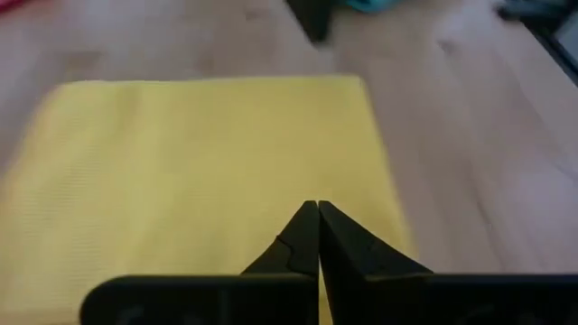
In the real scene, the surface at column 58, row 18 and the surface at column 341, row 226 are separated by 33 cm, point to point.
The z-distance from the camera to the surface at column 58, row 18 is 27 cm.
Seen from the camera, the surface at column 341, row 226 lies at a depth of 8 cm.
Of the surface at column 452, row 36 and the surface at column 339, row 222, the camera is closer to the surface at column 339, row 222.
From the viewpoint of this photo, the surface at column 20, row 21 is 26 cm away.
Comparing the surface at column 42, row 135 and the surface at column 343, row 23, the smaller distance from the camera belongs to the surface at column 42, row 135.
The surface at column 20, row 21 lies at a distance from the surface at column 452, row 36 of about 40 cm.
Straight-line distance, the surface at column 339, row 222 to the surface at column 343, row 23: 24 cm.
